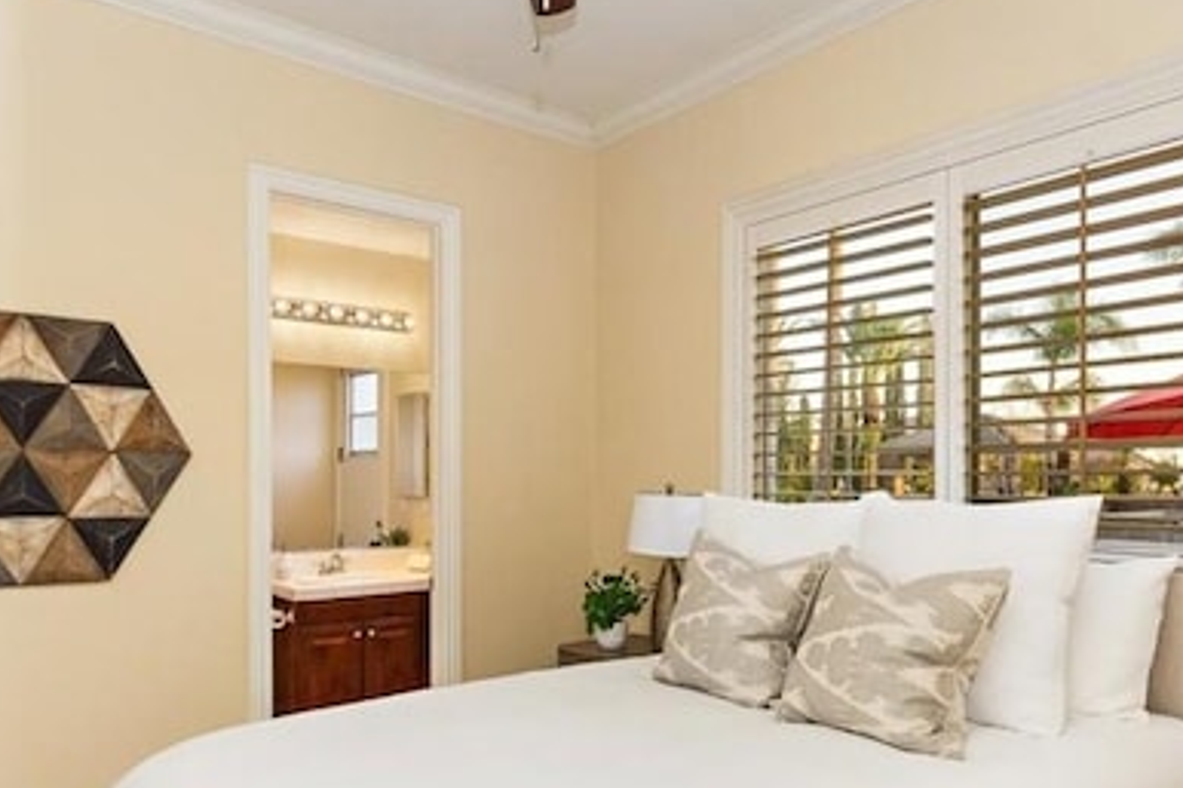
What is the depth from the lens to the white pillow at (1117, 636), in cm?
214.1
